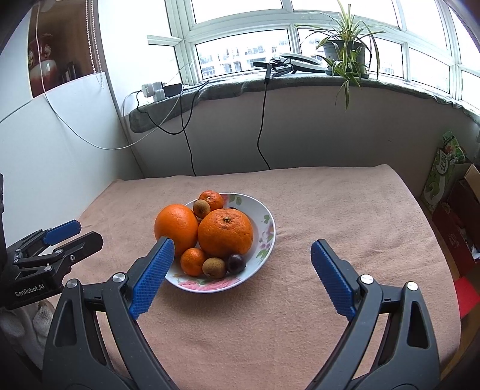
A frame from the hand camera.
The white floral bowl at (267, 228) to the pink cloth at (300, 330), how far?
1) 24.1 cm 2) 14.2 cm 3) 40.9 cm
2
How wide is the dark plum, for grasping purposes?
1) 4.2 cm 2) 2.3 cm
2
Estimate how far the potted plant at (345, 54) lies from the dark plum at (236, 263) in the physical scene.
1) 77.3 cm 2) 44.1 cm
2
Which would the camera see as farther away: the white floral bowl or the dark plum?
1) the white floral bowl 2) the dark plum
1
